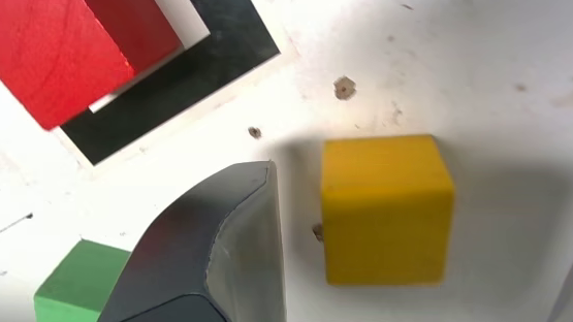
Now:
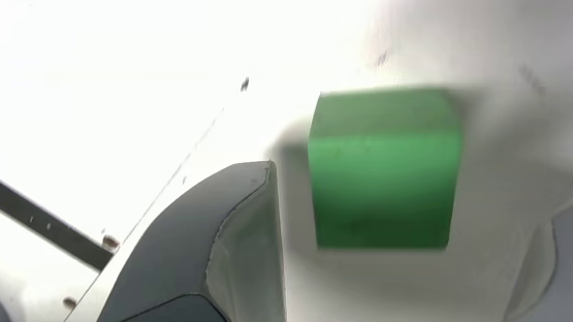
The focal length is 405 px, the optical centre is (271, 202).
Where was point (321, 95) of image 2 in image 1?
[82, 239]
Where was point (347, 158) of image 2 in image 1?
[57, 310]
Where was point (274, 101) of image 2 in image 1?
[50, 232]
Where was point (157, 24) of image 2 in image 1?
out of view
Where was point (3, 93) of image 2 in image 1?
out of view
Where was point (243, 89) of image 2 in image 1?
[28, 218]
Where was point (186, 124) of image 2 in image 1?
out of view
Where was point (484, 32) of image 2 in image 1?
hidden
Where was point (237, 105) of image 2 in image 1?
[24, 225]
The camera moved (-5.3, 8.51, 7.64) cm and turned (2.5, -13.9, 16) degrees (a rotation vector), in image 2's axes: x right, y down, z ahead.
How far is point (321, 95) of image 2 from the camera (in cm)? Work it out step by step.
Match in image 1: (82, 239)
Lens distortion: small
Without the rotation = (82, 239) rotated by (-2.5, 13.9, -16) degrees = (208, 288)
Shift in y = 288 - 95 = 193 px
Pixels from centre = 288 - 202 = 86 px
Depth = (focal length * move down - pixels from centre * move ahead) / shift = (405 * 8.51 - 86 * 7.64) / 193 = (3446.55 - 657.04) / 193 = 2789.51 / 193 = 14.5 cm
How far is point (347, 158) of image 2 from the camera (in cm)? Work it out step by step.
Match in image 1: (57, 310)
Lens distortion: small
Without the rotation = (57, 310) rotated by (-2.5, 13.9, -16) degrees = (204, 358)
Shift in y = 358 - 158 = 200 px
Pixels from centre = 358 - 202 = 156 px
Depth = (focal length * move down - pixels from centre * move ahead) / shift = (405 * 8.51 - 156 * 7.64) / 200 = (3446.55 - 1191.84) / 200 = 2254.71 / 200 = 11.3 cm
